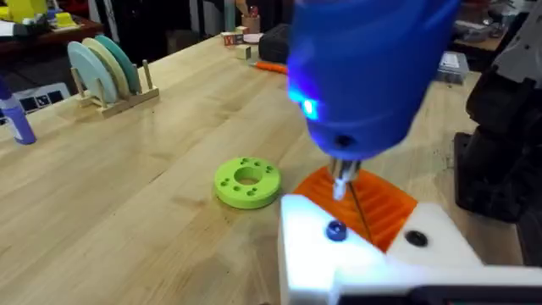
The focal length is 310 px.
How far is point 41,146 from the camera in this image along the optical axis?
1.574 ft

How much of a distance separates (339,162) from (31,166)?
0.485 m

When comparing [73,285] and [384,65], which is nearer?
[384,65]

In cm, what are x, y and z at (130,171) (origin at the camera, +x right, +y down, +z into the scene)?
(-19.7, 2.3, 44.1)

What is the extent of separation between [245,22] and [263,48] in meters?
0.224

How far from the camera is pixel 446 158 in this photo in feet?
1.654

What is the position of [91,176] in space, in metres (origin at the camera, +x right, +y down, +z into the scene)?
(-0.247, 0.029, 0.429)

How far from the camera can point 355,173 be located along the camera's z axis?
145mm

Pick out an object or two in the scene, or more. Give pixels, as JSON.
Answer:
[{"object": "dark screw", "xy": [336, 230]}, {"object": "white holder", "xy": [339, 255]}]

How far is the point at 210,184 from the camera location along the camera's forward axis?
42.6 centimetres

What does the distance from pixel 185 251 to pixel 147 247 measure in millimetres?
41

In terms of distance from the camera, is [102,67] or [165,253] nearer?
[165,253]

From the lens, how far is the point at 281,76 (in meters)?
0.746

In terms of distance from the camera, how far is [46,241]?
34.0 centimetres

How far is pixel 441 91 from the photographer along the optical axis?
2.363ft

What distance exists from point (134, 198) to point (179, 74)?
41.2 cm

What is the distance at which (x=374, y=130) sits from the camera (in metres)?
0.091

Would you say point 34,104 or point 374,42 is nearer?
point 374,42
